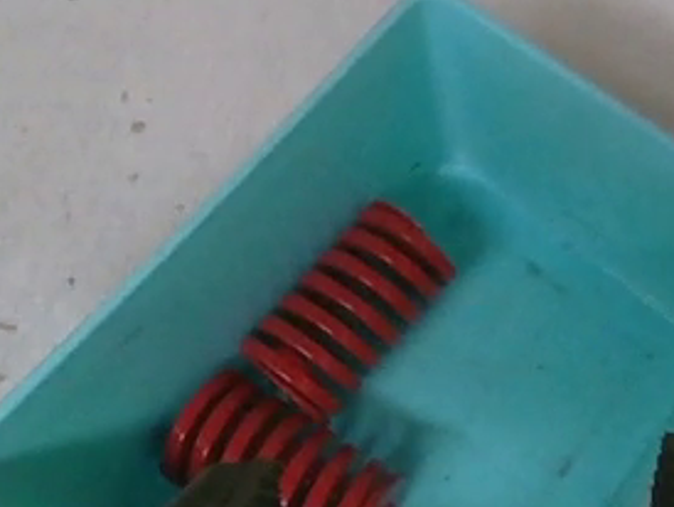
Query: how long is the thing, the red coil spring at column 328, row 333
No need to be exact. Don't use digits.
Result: Five centimetres
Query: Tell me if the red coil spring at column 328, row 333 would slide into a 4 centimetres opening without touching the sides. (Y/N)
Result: Y
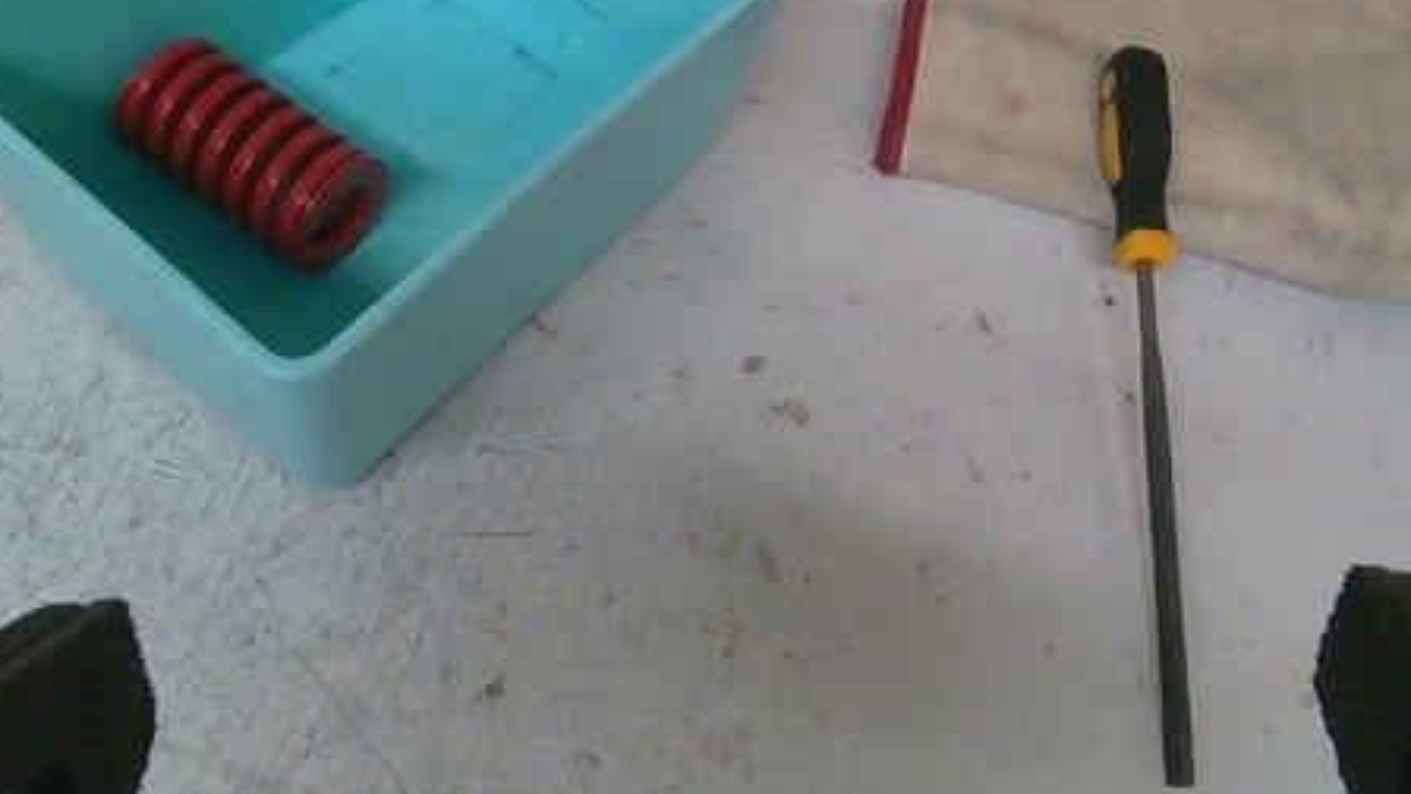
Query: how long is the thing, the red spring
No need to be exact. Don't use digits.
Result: Six centimetres
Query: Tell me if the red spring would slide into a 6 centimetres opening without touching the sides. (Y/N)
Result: Y
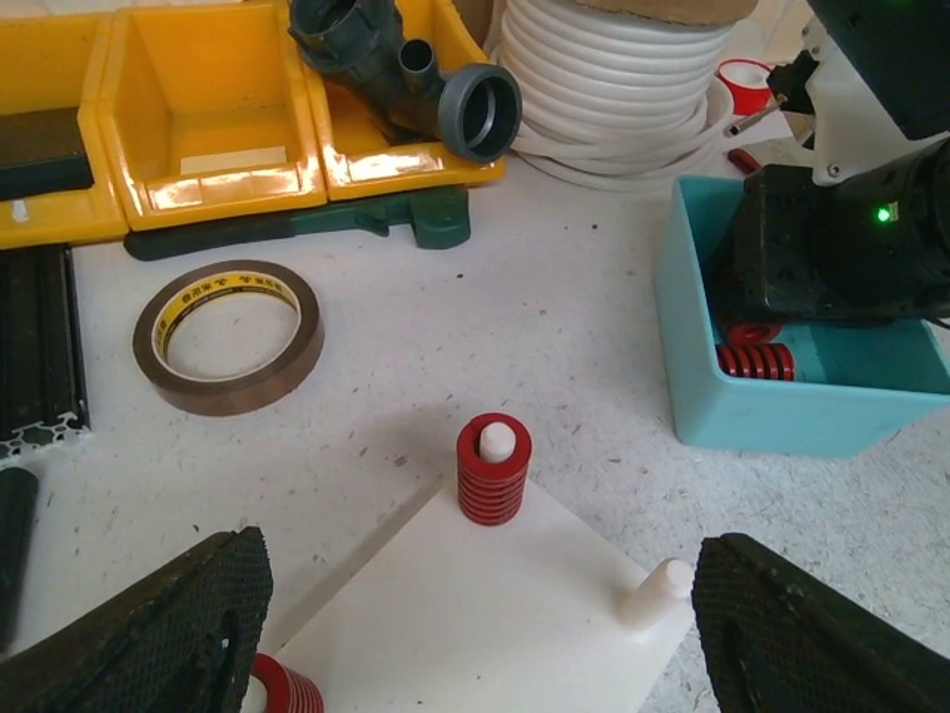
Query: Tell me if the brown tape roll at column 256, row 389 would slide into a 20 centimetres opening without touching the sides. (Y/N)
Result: Y
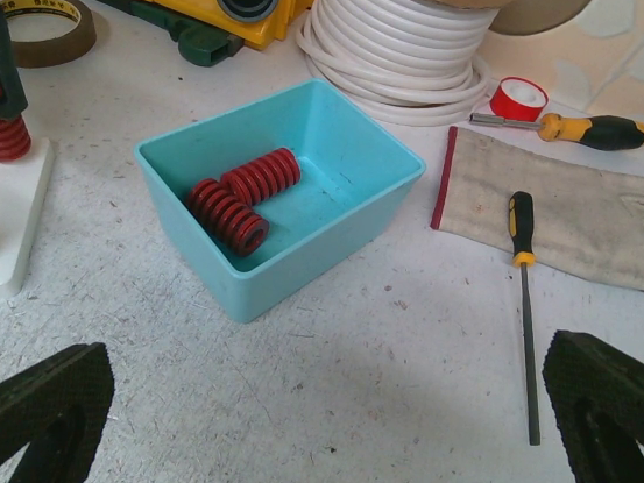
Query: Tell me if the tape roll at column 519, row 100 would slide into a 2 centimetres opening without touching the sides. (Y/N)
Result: N
